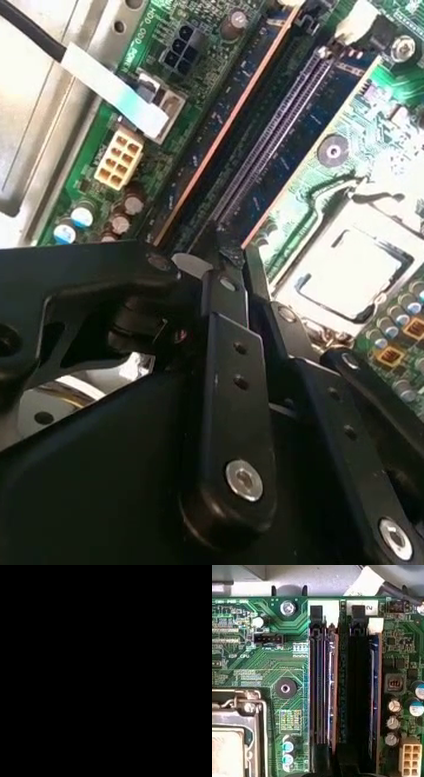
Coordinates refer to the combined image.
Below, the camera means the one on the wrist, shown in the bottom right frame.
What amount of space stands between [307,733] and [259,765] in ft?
0.109

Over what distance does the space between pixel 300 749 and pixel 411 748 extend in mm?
60

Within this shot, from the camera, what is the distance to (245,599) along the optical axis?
0.185 m

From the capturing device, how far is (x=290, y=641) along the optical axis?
7.41 inches

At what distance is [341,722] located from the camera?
6.79 inches

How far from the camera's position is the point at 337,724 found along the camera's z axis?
17.3 cm

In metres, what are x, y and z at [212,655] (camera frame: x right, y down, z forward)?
(-0.058, -0.008, 0.189)

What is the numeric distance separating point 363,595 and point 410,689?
0.056m

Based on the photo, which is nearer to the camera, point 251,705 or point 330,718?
point 330,718

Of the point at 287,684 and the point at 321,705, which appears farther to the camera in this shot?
the point at 287,684

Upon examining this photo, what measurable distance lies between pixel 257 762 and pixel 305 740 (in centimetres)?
3.0

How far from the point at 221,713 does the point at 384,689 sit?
0.089 meters

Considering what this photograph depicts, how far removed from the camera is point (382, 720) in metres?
0.183

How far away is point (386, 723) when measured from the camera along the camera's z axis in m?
0.182

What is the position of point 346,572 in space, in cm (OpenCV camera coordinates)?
(1.6, -5.4, 19.1)

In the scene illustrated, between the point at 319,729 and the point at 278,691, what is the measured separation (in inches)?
1.42

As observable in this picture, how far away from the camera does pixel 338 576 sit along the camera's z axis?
0.191m

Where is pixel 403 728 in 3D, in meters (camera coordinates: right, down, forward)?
(0.045, 0.030, 0.188)

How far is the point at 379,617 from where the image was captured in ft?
0.553

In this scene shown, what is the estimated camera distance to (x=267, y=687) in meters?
0.192

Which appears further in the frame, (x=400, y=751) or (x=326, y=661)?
(x=400, y=751)
